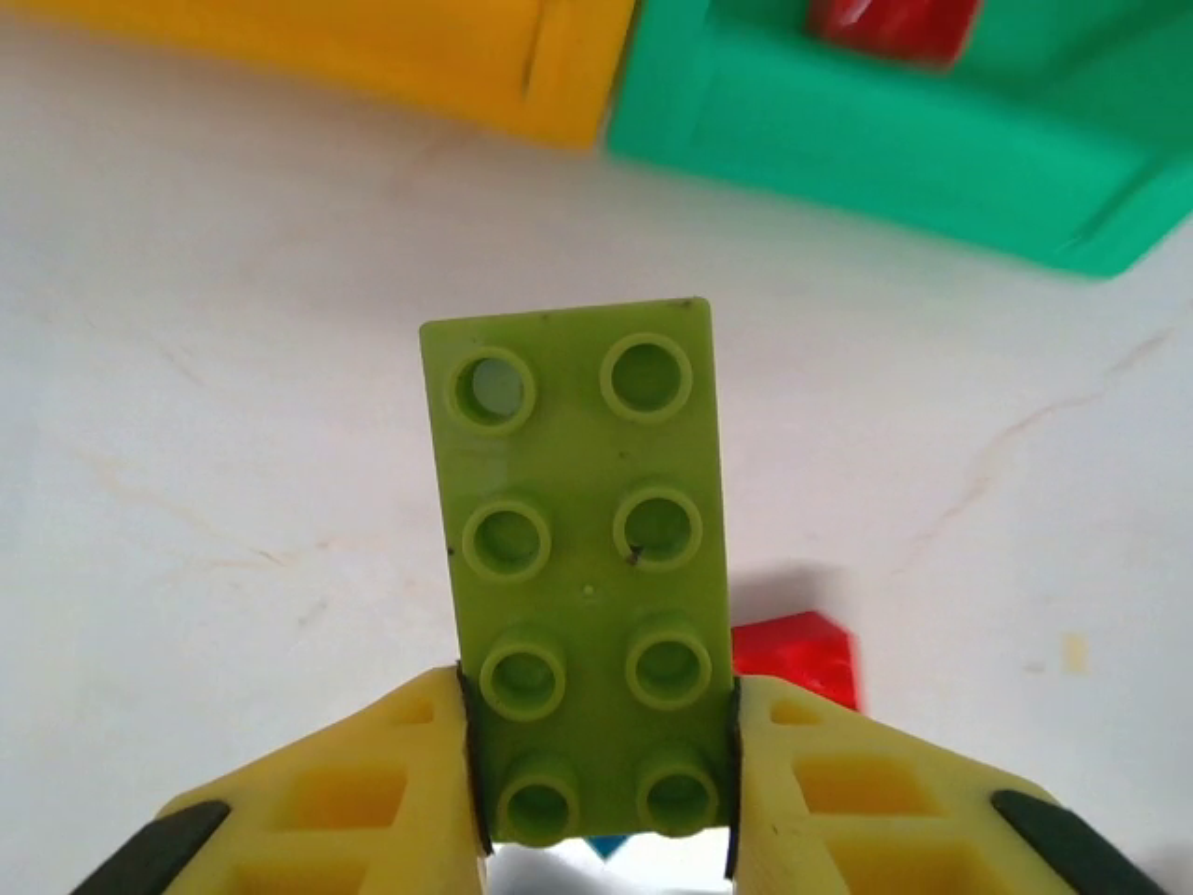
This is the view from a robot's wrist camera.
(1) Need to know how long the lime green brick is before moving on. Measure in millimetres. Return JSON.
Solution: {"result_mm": 61}
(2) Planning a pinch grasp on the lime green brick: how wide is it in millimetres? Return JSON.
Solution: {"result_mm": 31}
